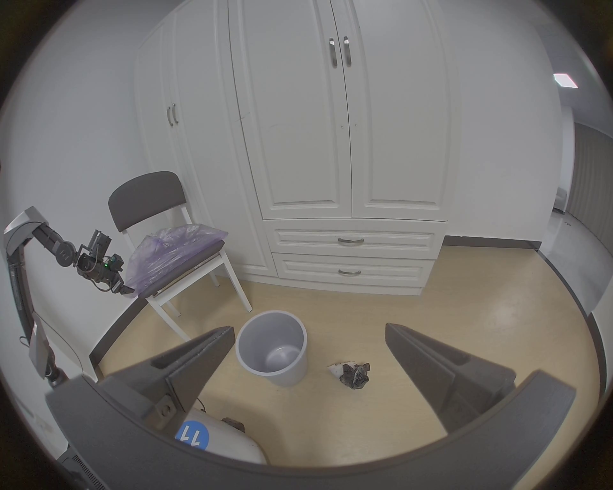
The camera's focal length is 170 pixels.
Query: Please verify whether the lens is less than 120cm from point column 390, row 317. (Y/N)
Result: Y
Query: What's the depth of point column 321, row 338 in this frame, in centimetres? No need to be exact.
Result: 68cm
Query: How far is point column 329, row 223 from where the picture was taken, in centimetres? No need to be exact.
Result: 67cm
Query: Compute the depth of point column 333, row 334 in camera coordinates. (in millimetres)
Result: 689mm
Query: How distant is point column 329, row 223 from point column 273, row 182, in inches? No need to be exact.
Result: 11in
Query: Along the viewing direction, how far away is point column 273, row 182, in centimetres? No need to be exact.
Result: 64cm
